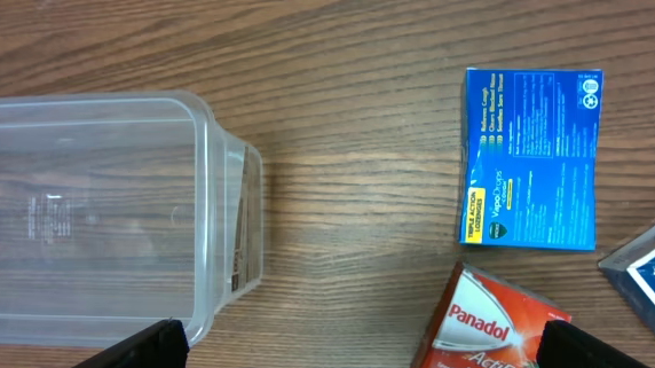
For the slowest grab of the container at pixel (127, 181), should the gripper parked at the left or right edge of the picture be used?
Right.
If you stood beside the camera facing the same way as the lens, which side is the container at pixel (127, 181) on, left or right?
Left.
